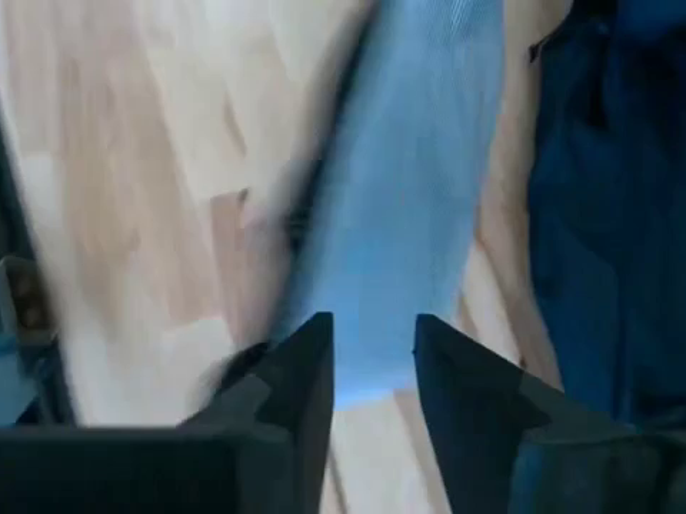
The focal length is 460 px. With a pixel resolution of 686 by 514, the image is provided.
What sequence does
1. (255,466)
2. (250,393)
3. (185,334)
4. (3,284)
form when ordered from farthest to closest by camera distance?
(185,334) > (3,284) > (250,393) > (255,466)

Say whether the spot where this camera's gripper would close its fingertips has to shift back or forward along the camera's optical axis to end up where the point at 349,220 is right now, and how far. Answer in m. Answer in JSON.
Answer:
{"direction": "forward", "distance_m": 0.198}

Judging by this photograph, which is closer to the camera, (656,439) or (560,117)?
(656,439)

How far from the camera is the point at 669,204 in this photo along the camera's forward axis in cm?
35.9

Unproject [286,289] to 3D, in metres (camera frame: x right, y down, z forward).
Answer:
(-0.037, 0.021, 0.300)

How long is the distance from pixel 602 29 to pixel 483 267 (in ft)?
0.644

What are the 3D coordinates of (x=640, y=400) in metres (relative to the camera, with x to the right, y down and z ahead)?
(0.199, 0.096, 0.311)

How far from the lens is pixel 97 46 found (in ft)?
1.004

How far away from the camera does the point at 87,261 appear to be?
0.280 metres

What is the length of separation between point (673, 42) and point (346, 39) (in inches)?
10.59

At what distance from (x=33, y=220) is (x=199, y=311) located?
0.381 feet

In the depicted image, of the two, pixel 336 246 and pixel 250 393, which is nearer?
pixel 250 393

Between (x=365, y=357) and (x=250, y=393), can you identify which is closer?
(x=250, y=393)

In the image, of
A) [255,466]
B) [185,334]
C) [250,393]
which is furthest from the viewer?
[185,334]

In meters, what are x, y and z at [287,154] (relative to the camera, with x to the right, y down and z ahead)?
(-0.038, -0.070, 0.317)

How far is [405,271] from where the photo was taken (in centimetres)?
31.6

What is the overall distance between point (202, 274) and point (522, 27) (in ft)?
1.027

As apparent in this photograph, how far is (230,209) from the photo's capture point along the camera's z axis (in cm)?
30.3

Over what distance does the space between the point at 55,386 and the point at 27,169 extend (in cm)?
13.6

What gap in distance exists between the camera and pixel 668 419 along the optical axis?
0.297 meters

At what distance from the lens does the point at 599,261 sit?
29.6 centimetres

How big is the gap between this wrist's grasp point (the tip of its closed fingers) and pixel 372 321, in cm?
19.8

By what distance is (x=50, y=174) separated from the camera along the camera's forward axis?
0.940ft

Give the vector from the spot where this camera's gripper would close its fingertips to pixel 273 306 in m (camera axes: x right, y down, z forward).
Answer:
(-0.053, 0.013, 0.187)

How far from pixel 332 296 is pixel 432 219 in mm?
89

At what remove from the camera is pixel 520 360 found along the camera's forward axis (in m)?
0.321

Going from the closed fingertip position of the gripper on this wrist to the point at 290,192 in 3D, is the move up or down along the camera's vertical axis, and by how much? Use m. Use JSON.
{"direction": "up", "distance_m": 0.063}
